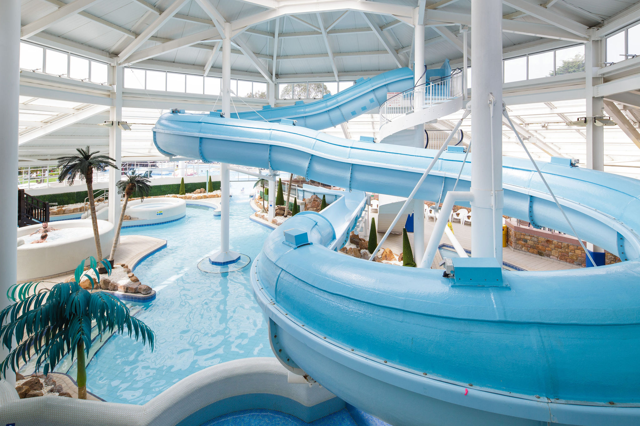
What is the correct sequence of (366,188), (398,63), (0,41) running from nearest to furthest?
1. (0,41)
2. (366,188)
3. (398,63)

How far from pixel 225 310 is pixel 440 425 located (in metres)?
6.70

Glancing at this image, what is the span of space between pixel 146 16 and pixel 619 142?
669 inches

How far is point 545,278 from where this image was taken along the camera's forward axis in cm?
235

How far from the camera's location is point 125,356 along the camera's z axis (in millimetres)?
6418

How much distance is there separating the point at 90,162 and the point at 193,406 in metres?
8.05

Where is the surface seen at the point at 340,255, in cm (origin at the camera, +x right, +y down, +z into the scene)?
(20, 41, 330)

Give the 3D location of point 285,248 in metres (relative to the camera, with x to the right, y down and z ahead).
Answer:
(-0.37, 0.37, 3.63)

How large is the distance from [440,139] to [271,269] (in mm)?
13803

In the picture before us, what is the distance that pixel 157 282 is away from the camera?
31.6 feet

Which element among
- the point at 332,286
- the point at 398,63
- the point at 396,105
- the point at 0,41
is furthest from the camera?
the point at 398,63

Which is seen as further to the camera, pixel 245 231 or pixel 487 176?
pixel 245 231

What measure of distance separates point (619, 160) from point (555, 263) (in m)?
6.56

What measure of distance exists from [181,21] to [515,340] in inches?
550

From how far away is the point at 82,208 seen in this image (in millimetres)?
17203

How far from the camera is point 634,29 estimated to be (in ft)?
25.5

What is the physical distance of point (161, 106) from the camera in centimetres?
1303

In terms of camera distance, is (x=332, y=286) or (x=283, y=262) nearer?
(x=332, y=286)

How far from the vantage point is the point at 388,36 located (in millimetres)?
13016

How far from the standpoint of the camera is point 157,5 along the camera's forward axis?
10.7m

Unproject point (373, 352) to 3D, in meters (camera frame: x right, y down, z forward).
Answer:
(0.37, 0.97, 2.40)

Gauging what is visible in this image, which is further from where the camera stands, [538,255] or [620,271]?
[538,255]

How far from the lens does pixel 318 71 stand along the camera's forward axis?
625 inches
